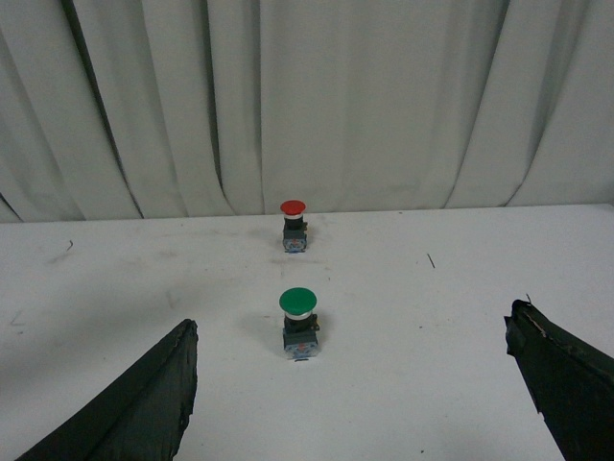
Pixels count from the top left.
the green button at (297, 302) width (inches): 1.4
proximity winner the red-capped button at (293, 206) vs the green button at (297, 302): green button
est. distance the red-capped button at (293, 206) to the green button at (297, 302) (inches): 8.6
